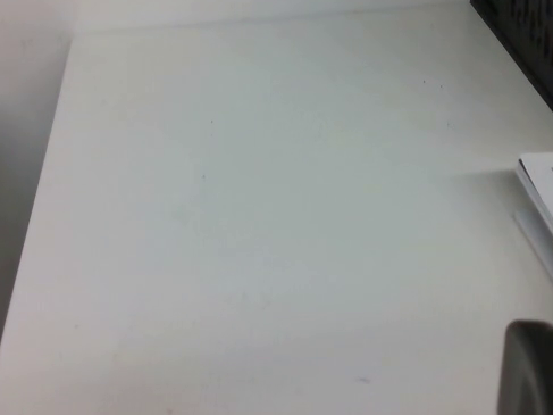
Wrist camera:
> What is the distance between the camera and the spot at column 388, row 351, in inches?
12.4 inches.
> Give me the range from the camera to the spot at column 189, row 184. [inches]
16.4 inches.
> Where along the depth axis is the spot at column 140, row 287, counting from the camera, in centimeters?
35.3 centimeters.
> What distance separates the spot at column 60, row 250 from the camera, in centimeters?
37.6 centimeters.
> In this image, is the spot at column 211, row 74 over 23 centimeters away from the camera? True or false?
True.
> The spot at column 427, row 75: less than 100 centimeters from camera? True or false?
True.
